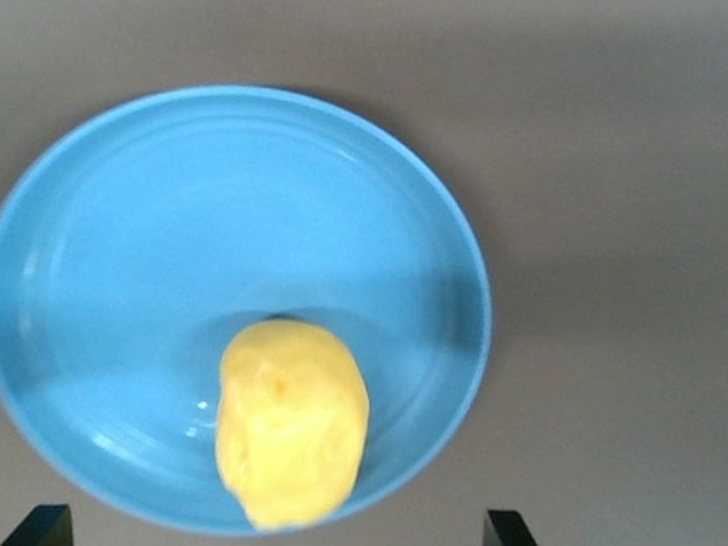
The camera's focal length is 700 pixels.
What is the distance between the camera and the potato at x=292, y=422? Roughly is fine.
262 mm
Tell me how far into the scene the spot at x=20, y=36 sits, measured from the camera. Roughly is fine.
245 mm
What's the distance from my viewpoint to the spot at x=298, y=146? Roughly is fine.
259 mm
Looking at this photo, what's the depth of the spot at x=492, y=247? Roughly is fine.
292 mm
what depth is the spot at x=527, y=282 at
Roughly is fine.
300 mm
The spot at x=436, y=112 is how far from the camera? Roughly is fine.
268 mm
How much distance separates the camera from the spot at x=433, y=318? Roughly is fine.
290 mm
